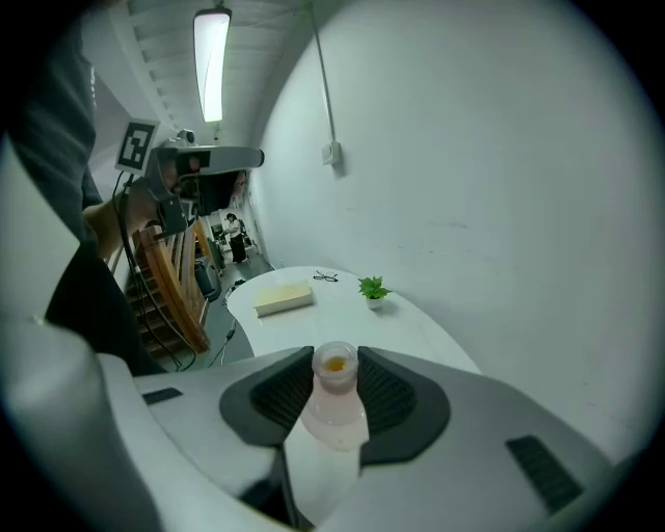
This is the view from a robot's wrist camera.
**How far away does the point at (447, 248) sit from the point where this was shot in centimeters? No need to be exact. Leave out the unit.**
38

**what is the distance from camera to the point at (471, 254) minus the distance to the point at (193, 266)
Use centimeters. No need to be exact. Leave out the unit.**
-172

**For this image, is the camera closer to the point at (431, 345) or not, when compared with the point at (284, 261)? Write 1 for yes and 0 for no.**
1

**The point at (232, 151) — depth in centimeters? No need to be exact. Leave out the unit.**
13

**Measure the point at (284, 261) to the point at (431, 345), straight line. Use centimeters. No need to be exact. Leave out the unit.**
203

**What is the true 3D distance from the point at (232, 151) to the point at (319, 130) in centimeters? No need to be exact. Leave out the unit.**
80

